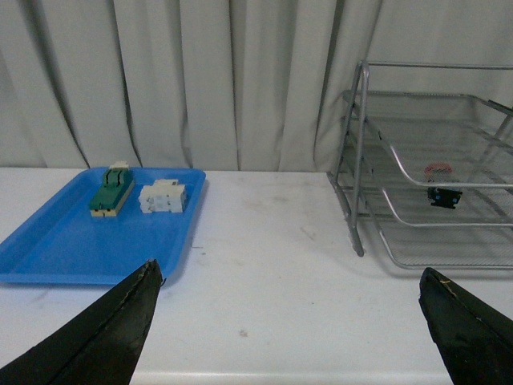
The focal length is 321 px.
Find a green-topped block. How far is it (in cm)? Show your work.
Position in the image: (111, 191)
Opposite edges: (100, 186), (126, 198)
Size in the image = √((126 − 100)² + (198 − 186)²) = 29 px
Real size ≈ 5.5 cm
Depth = focal length × real size / size in the image = 321 × 5.5 / 29 = 60.9 cm
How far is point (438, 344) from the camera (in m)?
0.088
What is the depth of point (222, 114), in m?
0.652
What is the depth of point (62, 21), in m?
0.559
